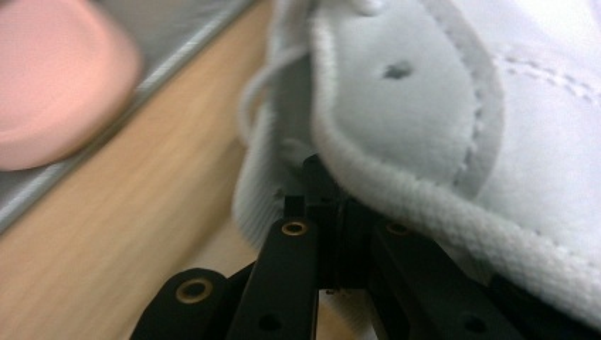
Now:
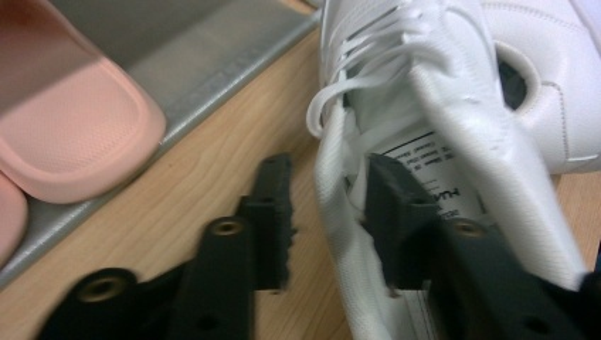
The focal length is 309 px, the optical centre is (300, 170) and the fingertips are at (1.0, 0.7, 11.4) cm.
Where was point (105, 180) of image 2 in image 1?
[62, 138]
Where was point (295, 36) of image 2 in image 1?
out of view
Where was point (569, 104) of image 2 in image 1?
out of view
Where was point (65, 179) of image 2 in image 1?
[9, 138]
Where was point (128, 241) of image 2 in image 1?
[103, 215]
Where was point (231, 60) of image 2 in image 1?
out of view
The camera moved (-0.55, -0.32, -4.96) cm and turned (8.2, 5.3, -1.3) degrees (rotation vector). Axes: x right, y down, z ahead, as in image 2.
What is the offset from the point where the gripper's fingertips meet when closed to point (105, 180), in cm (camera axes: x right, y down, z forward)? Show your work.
Match in image 1: (62, 138)
Lens distortion: small
Without the rotation = (62, 138) rotated by (-8.2, -5.3, 1.3) degrees = (15, 175)
Disparity in x = 15 - 105 = -90 px
Pixels from centre = 15 - 300 = -285 px
Depth = (focal length * move right - pixels from centre * move ahead) / disparity = (309 * (-0.55) - (-285) * (-4.96)) / (-90) = (-169.95 - 1413.6) / (-90) = -1583.55 / (-90) = 17.6 cm
Right of the camera = (x - centre x) * depth / focal length = (105 - 300) * 17.6 / 309 = -11.1 cm
Down from the camera = (y - centre y) * depth / focal length = (180 - 170) * 17.6 / 309 = 0.6 cm
Offset = (right, down, depth) - fingertips = (-11.1, 0.6, 17.6) - (1.0, 0.7, 11.4) = (-12.1, -0.1, 6.2) cm
Between the fingers? no
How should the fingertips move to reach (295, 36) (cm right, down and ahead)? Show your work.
Match in image 1: out of view, so can't triangulate
Estimated depth ≈ 27.3 cm
Right of the camera = (x - centre x) * depth / focal length = (295 - 300) * 27.3 / 309 = -0.4 cm
Down from the camera = (y - centre y) * depth / focal length = (36 - 170) * 27.3 / 309 = -11.8 cm
Offset = (right, down, depth) - fingertips = (-0.4, -11.8, 27.3) - (1.0, 0.7, 11.4) = (-1.4, -12.5, 15.9) cm
Between the fingers? no
